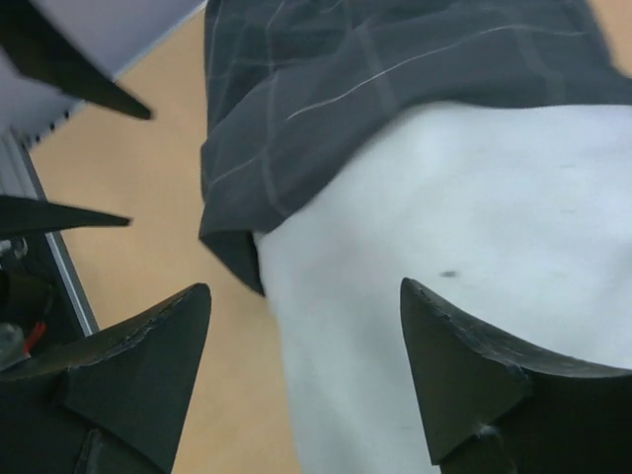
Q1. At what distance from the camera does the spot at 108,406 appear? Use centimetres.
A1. Roughly 7.7 centimetres.

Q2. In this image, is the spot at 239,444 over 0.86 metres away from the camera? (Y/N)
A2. N

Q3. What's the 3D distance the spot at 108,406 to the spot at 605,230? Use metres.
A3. I get 0.226 metres.

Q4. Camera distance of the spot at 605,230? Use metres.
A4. Close to 0.195 metres.

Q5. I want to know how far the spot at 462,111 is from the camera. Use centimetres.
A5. I'd estimate 24.0 centimetres.

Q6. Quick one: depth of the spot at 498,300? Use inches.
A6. I'd estimate 8.1 inches.

